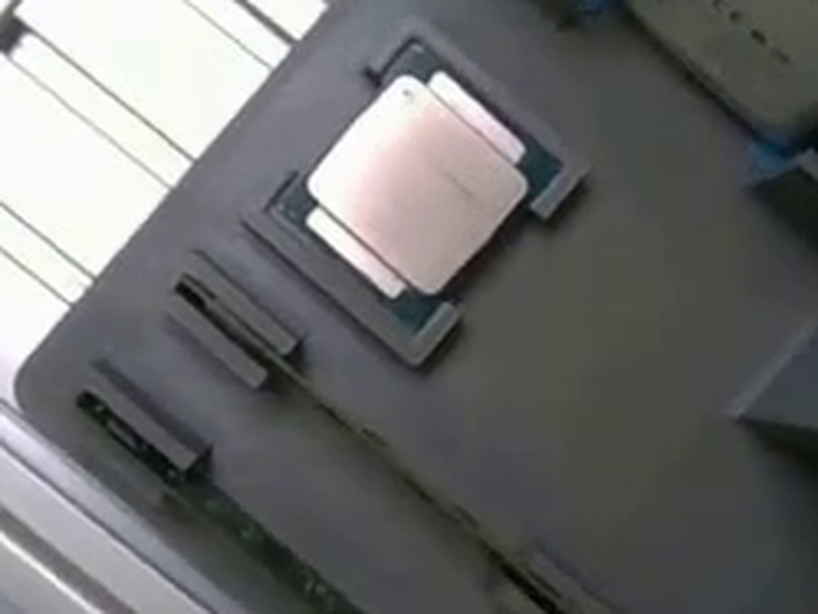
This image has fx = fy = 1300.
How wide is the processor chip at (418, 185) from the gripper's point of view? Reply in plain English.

The processor chip at (418, 185) measures 5 cm across.

